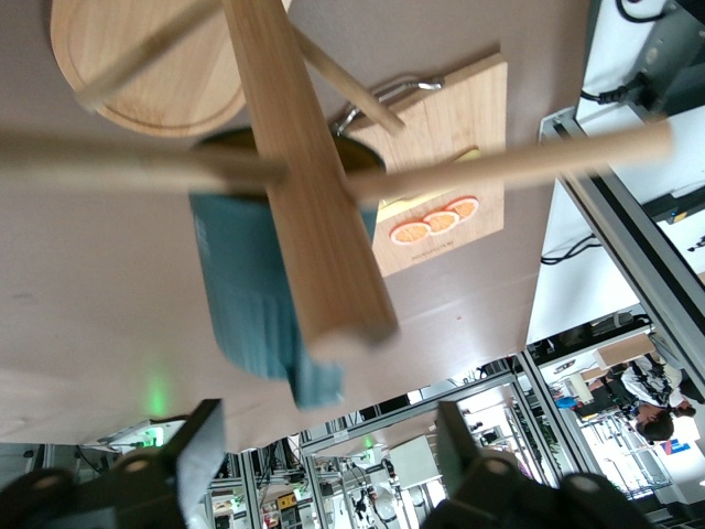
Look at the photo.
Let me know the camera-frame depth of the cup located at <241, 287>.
Looks like 6.4in.
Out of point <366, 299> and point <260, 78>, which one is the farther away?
Point <260, 78> is more distant.
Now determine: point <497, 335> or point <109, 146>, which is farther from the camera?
That would be point <497, 335>.
